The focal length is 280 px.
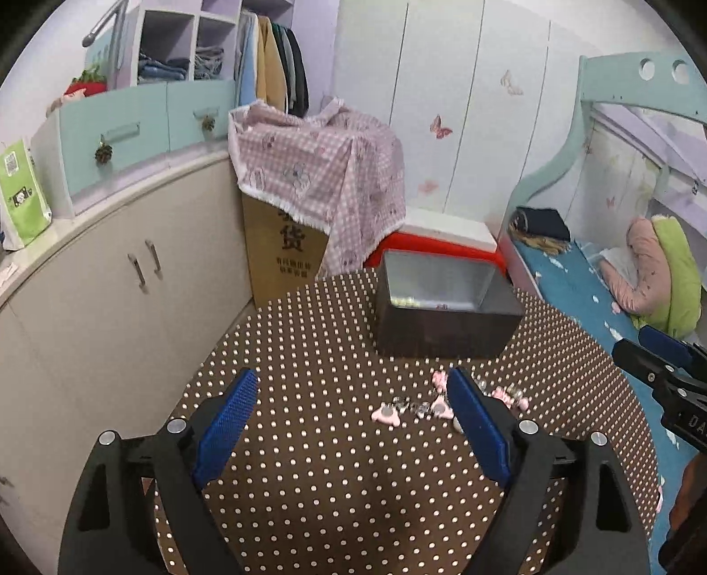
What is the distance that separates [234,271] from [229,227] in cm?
20.0

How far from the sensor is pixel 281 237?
1.03 meters

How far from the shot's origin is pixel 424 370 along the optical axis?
0.848ft

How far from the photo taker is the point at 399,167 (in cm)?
129.5

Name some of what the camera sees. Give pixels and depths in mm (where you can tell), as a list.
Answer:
- cream cabinet [108, 284]
- round dotted table [336, 480]: 167 mm
- pink checked cloth [318, 177]: 800 mm
- grey metal tin [447, 328]: 244 mm

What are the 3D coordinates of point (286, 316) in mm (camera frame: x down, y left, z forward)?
(32, 75, 304)

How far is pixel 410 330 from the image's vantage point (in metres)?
0.24

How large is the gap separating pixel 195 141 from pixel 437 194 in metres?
1.28

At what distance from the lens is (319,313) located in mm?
314

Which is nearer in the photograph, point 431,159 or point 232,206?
point 232,206

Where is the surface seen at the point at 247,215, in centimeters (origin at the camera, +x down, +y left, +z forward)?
(-28.7, 41.8, 100.7)

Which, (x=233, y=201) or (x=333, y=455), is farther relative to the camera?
(x=233, y=201)

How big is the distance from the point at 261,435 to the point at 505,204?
1686 millimetres

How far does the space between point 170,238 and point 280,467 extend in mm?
745

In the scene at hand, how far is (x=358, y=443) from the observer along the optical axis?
7.66 inches

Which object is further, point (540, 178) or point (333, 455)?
point (540, 178)

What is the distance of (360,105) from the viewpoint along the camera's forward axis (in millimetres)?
1283

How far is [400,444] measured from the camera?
0.20 m
